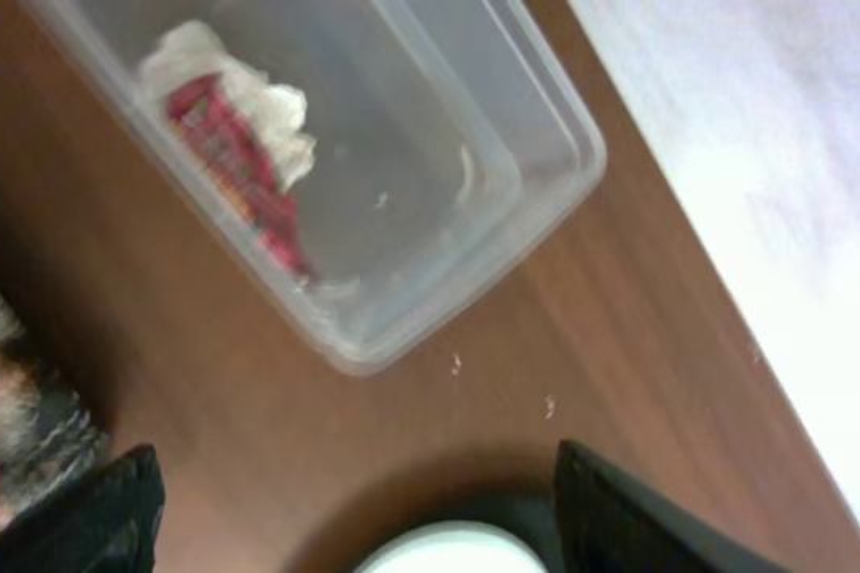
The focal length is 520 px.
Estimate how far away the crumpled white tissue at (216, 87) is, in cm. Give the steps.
Physical size ≈ 11.4 cm
Edges: (160, 47), (312, 156)
Size in pixels = sqrt((312 - 160)^2 + (156 - 47)^2) = 187 px
Depth = focal length * physical size / size in pixels = 520 * 11.4 / 187 = 31.7 cm
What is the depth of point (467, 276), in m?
0.38
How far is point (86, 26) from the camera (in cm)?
30.9
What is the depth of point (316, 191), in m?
0.34
